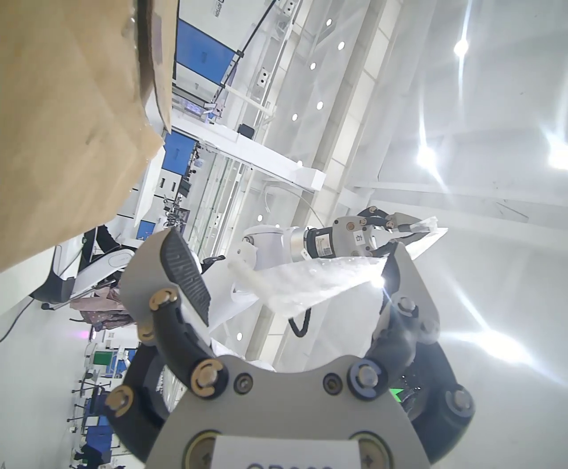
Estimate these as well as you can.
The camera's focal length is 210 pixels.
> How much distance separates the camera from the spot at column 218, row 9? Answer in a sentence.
Its depth is about 2.50 m.
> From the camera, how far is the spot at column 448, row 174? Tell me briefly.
6.05 m, roughly.
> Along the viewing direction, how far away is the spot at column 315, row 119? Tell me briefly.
8.73 m from the camera.
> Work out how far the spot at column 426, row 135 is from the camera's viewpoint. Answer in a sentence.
I'd estimate 6.87 m.
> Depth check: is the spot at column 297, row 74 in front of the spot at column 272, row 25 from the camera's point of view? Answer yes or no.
no
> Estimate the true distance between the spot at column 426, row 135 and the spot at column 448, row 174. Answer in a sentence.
It's about 1.74 m.
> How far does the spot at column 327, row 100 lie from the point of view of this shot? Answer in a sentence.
That's 8.43 m.
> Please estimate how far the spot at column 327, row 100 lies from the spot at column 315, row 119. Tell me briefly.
Estimated: 0.83 m.
